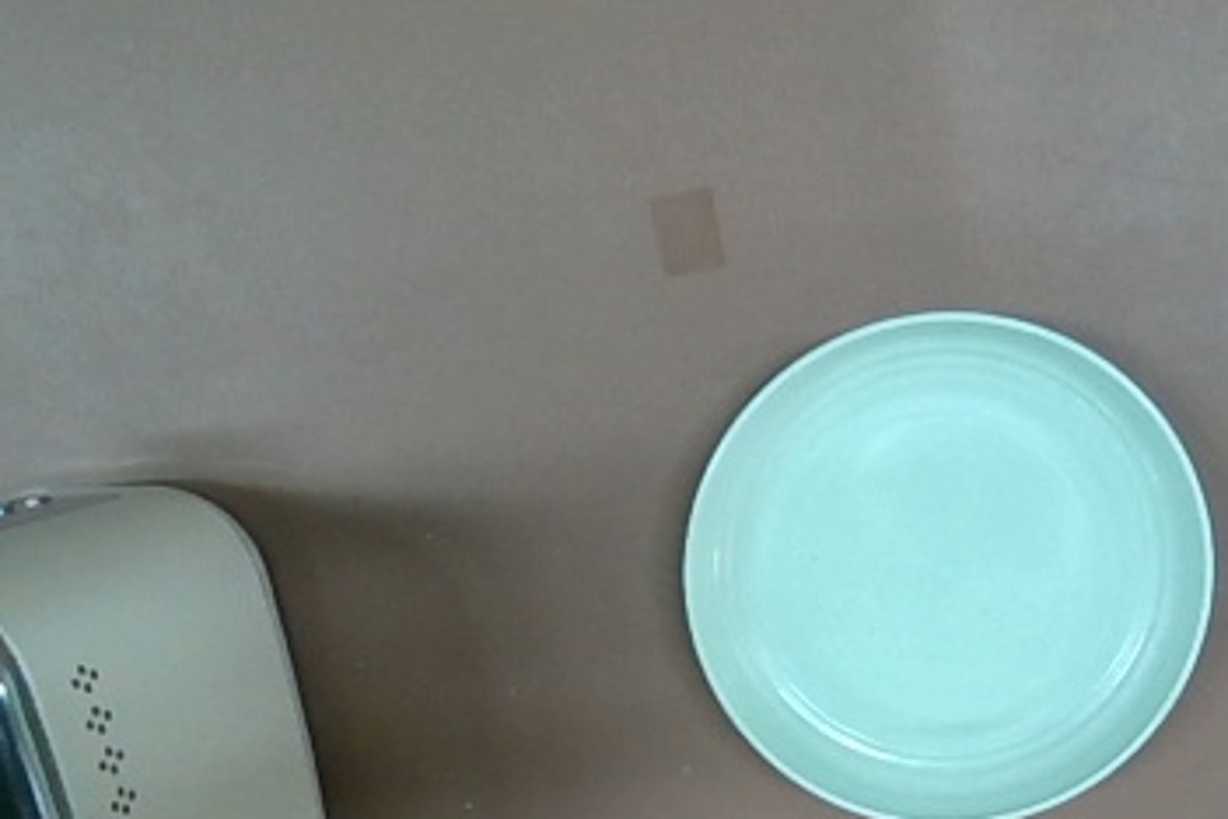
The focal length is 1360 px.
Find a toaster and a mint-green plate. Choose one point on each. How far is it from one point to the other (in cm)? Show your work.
Toaster: at (8, 729), depth ≈ 37.5 cm
Mint-green plate: at (949, 526), depth ≈ 52.4 cm
Difference in the image plane ≈ 28.6 cm
Depth difference = 52.4 − 37.5 = 14.9 cm
Straight-line distance = √(difference in the image plane² + depth difference²) = √(28.6² + 14.9²) = 32.2 cm
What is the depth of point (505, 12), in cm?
49.4
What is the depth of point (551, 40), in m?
0.49
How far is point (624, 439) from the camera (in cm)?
53.0
